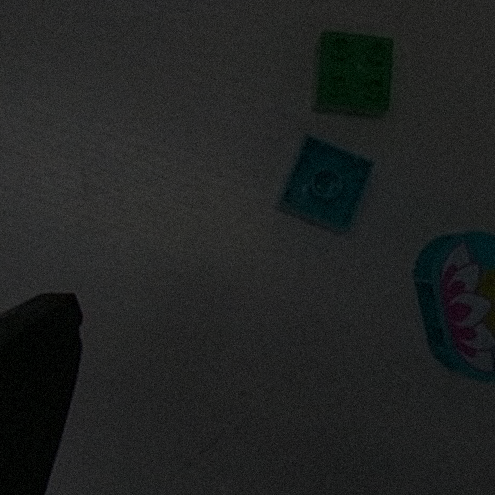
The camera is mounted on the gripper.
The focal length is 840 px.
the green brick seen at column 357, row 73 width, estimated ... 33 mm
